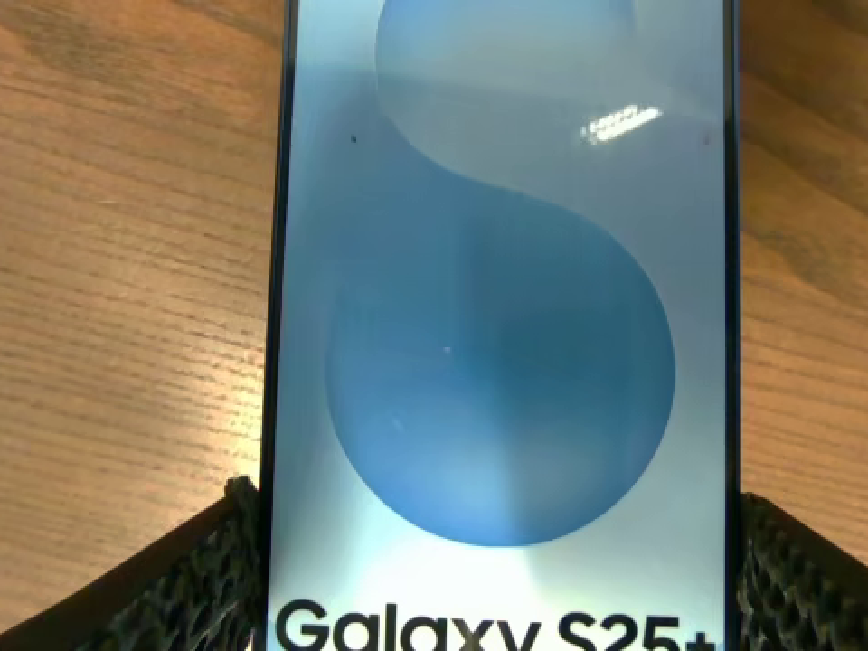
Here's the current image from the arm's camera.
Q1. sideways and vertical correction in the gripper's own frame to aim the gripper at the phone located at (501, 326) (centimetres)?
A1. right: 0.1 cm, up: 3.3 cm

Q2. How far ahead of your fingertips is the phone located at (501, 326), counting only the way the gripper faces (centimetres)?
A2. around 0.8 cm

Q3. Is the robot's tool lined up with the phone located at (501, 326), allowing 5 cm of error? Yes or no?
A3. yes

